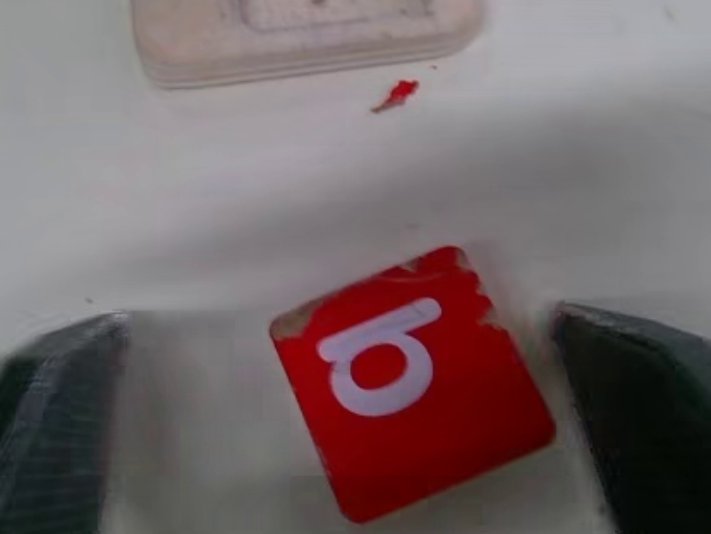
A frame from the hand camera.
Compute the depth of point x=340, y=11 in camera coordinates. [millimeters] 114 millimeters.
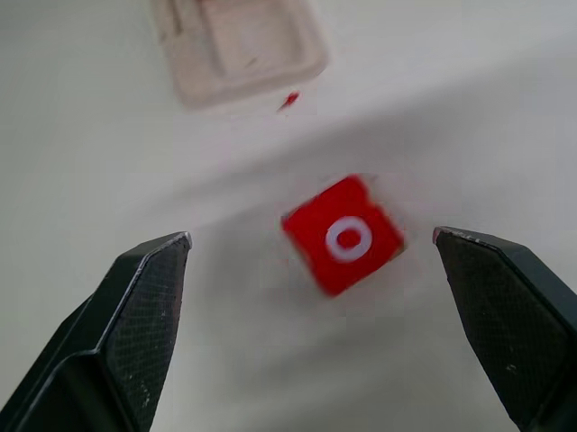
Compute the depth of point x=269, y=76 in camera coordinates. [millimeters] 135 millimeters.
